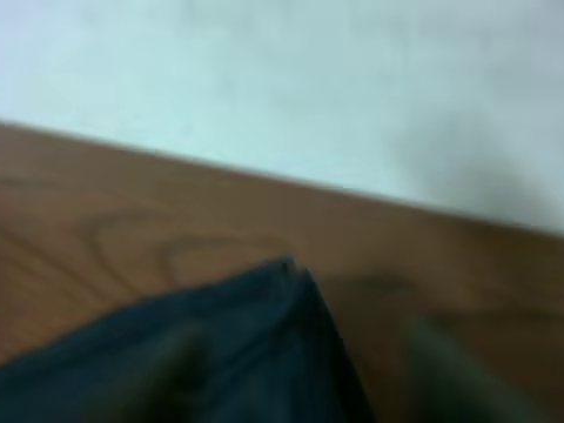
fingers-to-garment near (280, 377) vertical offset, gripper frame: down: 0.12 m
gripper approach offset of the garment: 0.10 m
